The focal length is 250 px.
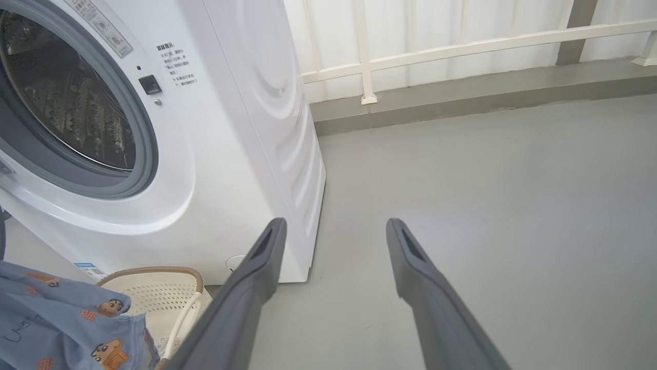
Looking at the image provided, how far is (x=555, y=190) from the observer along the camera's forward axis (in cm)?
59.1

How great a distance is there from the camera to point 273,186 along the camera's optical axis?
41.6 centimetres

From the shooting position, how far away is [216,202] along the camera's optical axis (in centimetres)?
40.0

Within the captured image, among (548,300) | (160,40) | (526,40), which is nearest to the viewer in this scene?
(160,40)

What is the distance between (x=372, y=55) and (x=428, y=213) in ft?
2.250

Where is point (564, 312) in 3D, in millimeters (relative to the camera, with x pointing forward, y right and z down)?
(388, 382, 211)

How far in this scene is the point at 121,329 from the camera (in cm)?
35.7

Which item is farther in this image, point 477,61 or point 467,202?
point 477,61

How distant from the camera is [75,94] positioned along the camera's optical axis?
536mm

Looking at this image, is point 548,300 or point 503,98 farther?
point 503,98

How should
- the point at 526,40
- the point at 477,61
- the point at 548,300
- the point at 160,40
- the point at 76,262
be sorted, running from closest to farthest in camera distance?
the point at 160,40
the point at 548,300
the point at 76,262
the point at 526,40
the point at 477,61

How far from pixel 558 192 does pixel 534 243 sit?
0.185 metres

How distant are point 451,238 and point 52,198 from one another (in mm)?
828

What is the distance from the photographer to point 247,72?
0.360 metres

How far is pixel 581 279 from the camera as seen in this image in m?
0.419

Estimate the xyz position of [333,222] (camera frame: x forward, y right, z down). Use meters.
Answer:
(0.675, 0.010, 0.106)

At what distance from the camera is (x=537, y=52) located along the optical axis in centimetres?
98.9

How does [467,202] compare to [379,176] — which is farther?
[379,176]

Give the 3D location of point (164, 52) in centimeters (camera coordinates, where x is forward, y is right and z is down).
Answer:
(26.7, -18.3, -14.5)

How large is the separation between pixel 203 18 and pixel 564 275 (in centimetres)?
68.6

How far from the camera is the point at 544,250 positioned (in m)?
0.481

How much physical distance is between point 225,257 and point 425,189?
0.537 meters
